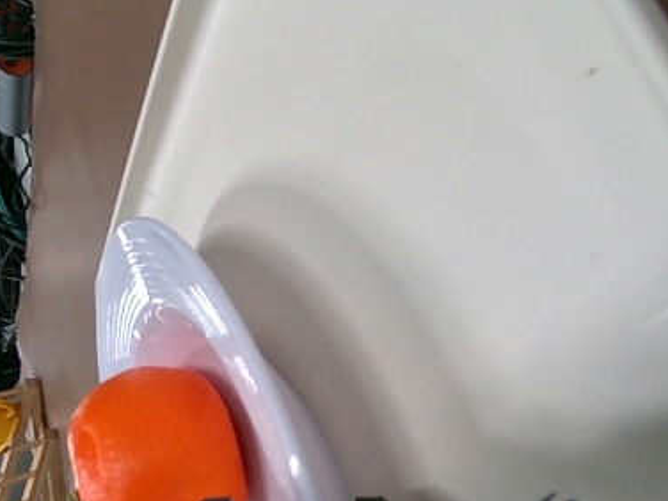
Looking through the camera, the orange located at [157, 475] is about 8.1 inches away.
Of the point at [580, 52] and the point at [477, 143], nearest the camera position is the point at [580, 52].
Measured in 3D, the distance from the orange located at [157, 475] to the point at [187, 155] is 5.1 inches.
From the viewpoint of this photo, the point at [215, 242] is 10.5 inches away.
